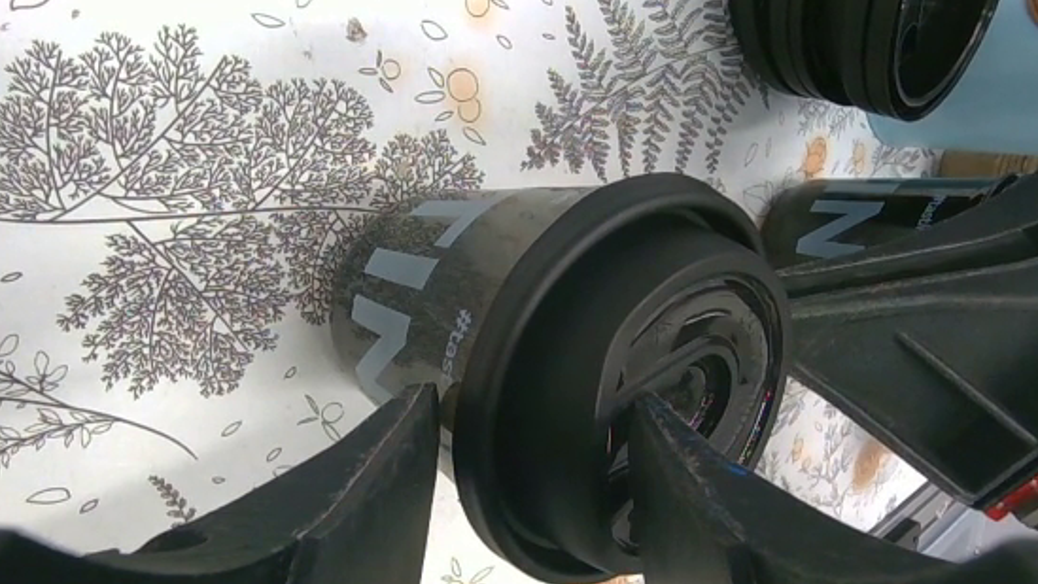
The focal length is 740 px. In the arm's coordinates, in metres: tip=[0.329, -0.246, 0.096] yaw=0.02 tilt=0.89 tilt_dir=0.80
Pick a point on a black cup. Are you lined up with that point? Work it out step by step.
Black cup: pixel (547, 305)
Going straight down, the gripper lands at: (410, 349)
Error right in the image ≈ -0.001 m
Error up in the image ≈ 0.023 m
Image right, in the arm's axes = (cos(yaw), sin(yaw)) = (cos(0.02), sin(0.02)) = (1.000, 0.020)
Image up, in the arm's axes = (-sin(yaw), cos(yaw)) = (-0.020, 1.000)
Move = error right · image right + error up · image up = -0.001 · (1.000, 0.020) + 0.023 · (-0.020, 1.000) = (-0.001, 0.023) m
New position = tip + move = (0.329, -0.246) + (-0.001, 0.023) = (0.328, -0.223) m
Distance to move = √((-0.001)² + 0.023²) = 0.023 m
Lined up (within 0.02 m)? 0.023 ≥ 0.02, so no
